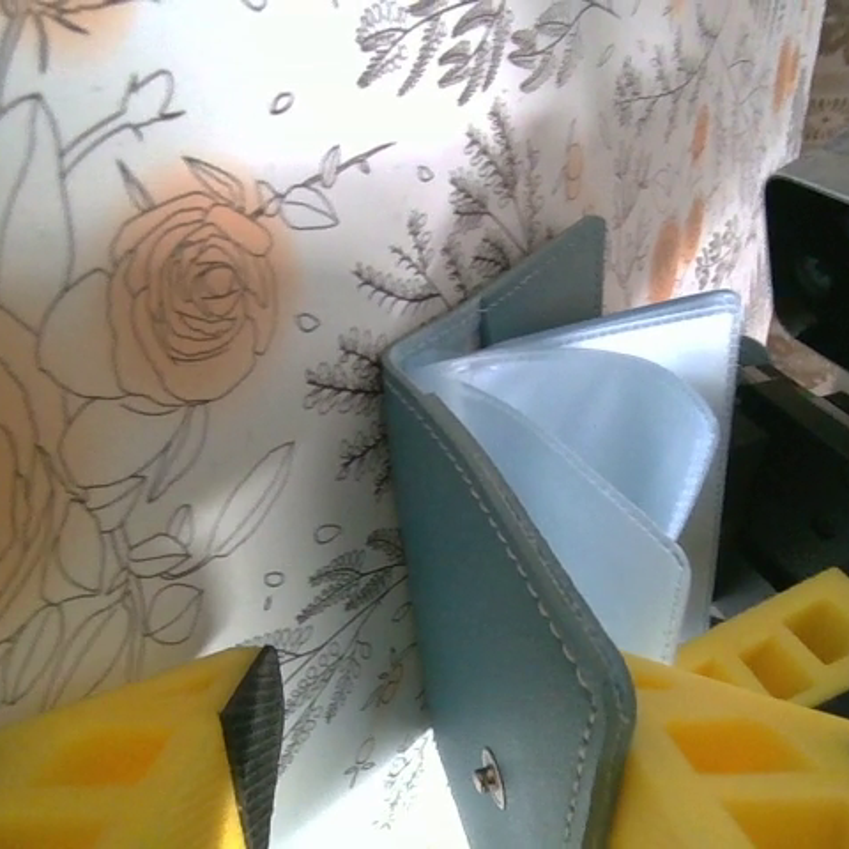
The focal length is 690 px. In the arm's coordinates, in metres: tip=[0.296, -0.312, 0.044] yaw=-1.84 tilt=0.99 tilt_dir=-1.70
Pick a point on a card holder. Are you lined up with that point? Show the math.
Card holder: at (549, 504)
Spot straight below the gripper: (265, 613)
Gap right in the picture ~ 0.041 m
Gap up in the picture ~ 0.010 m
Picture right, in the arm's axes = (cos(yaw), sin(yaw)) = (cos(-1.84), sin(-1.84)) = (-0.266, -0.964)
Picture up, in the arm's axes = (-sin(yaw), cos(yaw)) = (0.964, -0.266)
Move = gap right * picture right + gap up * picture up = 0.041 * (-0.266, -0.964) + 0.010 * (0.964, -0.266) = (-0.001, -0.042) m
Target = tip + move = (0.296, -0.312) + (-0.001, -0.042) = (0.295, -0.354) m
Distance to move = sqrt((-0.001)**2 + (-0.042)**2) = 0.042 m
Lined up (within 0.02 m)? 0.042 >= 0.02, so no
